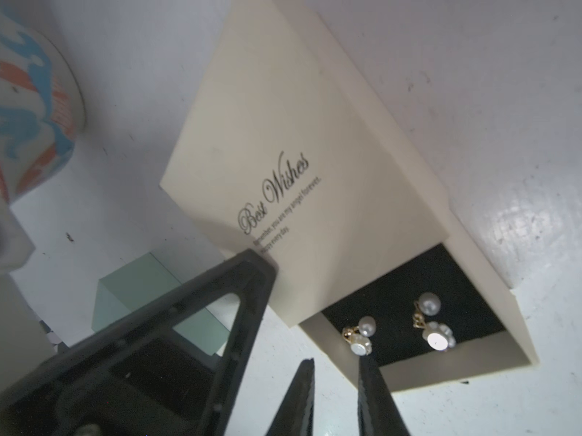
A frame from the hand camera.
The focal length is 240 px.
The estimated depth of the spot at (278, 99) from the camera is 7.0 cm.
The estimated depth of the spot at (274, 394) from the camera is 21.9 cm.
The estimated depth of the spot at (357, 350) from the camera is 12.2 cm.
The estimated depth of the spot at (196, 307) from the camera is 9.3 cm.
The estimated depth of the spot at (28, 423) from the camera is 7.3 cm.
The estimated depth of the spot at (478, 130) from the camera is 7.7 cm.
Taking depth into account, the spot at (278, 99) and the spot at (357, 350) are 11.4 cm apart.
